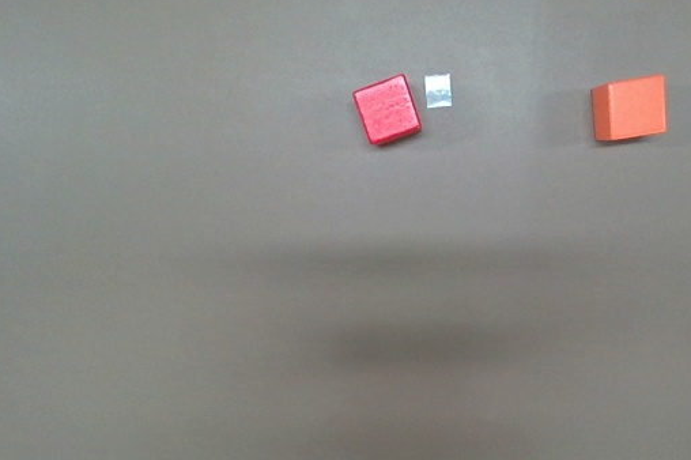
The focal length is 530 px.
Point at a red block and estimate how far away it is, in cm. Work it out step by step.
Pixel: (385, 104)
Edge pixels: (378, 83), (397, 138)
Span in the image = √((397 - 378)² + (138 - 83)²) = 58 px
Real span ≈ 5.1 cm
Distance = focal length × real span / span in the image = 530 × 5.1 / 58 = 46.6 cm
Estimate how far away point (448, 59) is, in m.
0.495
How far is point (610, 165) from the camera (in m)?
0.516
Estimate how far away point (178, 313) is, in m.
0.565
